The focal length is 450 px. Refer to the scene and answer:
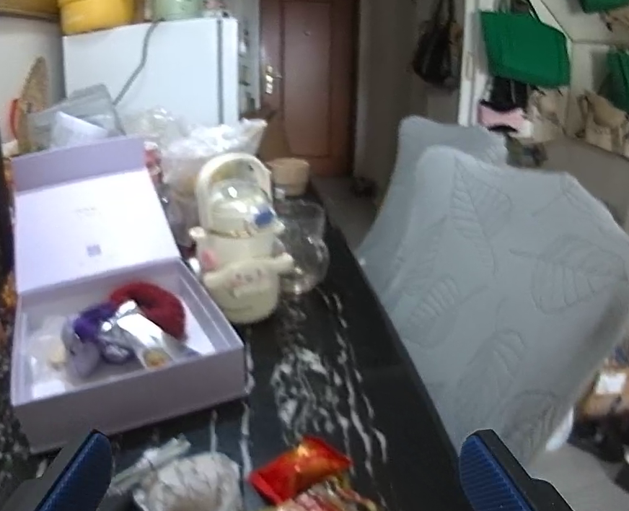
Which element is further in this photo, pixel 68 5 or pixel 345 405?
pixel 68 5

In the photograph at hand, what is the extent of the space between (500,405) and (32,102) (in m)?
0.99

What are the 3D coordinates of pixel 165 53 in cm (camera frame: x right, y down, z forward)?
(-40.1, -57.1, 109.9)

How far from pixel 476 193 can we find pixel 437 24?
6.594 feet

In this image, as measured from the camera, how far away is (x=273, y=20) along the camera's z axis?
12.009ft

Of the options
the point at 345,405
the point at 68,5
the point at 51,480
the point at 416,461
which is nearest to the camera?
the point at 51,480

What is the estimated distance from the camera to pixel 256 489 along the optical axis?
311mm

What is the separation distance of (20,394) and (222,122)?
1030 mm

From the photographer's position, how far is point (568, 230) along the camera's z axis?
1.452ft

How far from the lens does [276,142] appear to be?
392.3 centimetres

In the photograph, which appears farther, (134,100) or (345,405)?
(134,100)

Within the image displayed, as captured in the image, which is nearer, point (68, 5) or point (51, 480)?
point (51, 480)

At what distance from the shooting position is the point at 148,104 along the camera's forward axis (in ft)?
3.75

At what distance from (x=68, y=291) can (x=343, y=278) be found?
0.39 meters

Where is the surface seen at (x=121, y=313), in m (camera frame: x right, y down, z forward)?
(-0.206, 0.059, 0.440)

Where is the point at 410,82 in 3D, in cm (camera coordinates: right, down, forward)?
(68.7, -124.0, 296.1)

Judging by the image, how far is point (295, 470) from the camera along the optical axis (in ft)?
0.97

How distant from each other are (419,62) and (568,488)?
6.995 ft

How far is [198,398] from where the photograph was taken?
0.39 meters

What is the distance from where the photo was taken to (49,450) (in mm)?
319

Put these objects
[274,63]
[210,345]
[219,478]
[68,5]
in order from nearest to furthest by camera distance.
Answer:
[219,478] → [210,345] → [68,5] → [274,63]

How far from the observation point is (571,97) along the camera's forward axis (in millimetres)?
1987

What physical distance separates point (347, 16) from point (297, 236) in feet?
12.65
